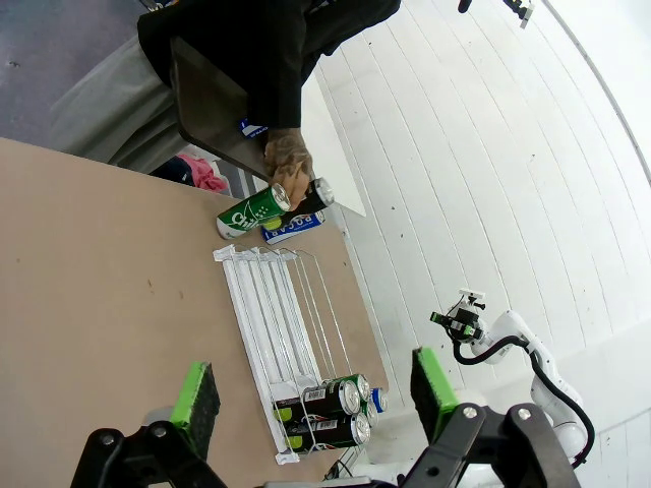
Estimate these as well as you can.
**Question:** camera to pixel (468,267) distance pls
I need it in metres. Answer in JSON.
**Answer:** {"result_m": 1.98}

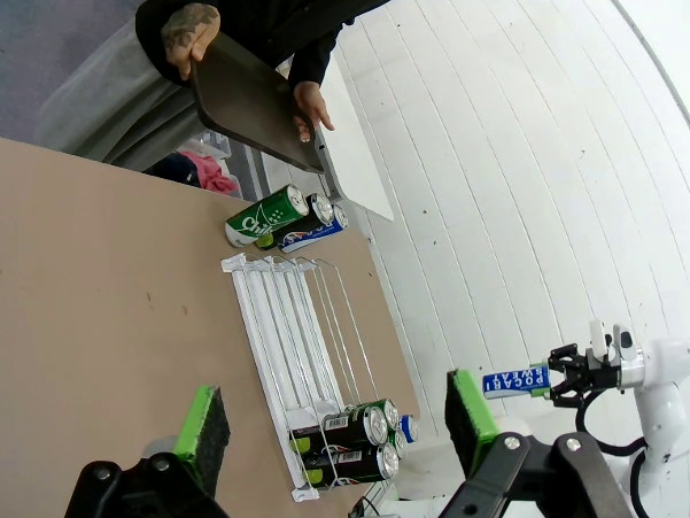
**Question:** camera to pixel (504,87) distance pls
I need it in metres. Answer in JSON.
**Answer:** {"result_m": 2.04}

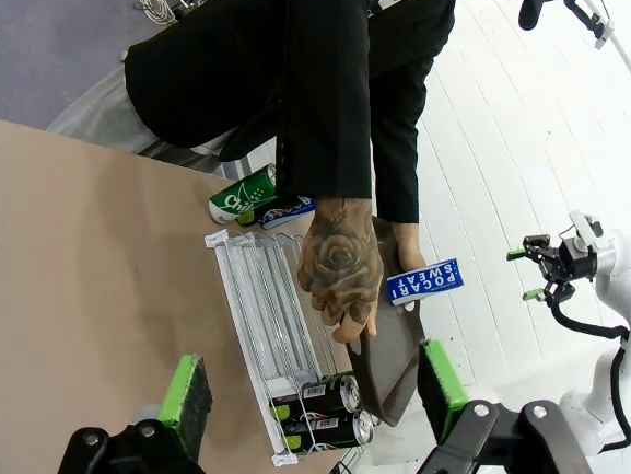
**Question:** camera to pixel (509,368) distance pls
I need it in metres. Answer in JSON.
**Answer:** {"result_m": 1.85}

